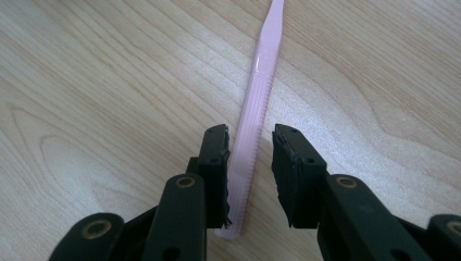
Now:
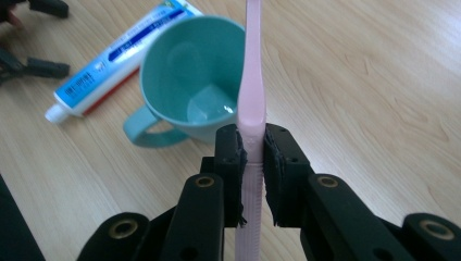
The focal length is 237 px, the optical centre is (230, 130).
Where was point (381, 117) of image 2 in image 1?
out of view
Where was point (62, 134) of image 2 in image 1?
out of view
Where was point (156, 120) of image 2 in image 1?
out of view
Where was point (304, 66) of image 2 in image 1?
out of view
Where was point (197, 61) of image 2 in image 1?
out of view
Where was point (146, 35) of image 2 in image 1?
out of view
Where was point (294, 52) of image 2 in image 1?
out of view
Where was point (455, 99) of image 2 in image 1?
out of view
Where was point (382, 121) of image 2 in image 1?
out of view
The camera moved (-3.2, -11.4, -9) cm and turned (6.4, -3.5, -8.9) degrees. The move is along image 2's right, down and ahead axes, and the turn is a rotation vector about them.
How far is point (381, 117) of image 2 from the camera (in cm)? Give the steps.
Match in image 1: out of view, so can't triangulate
Depth: about 24.3 cm
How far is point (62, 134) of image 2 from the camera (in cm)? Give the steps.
Match in image 1: out of view, so can't triangulate
Depth: about 27.7 cm
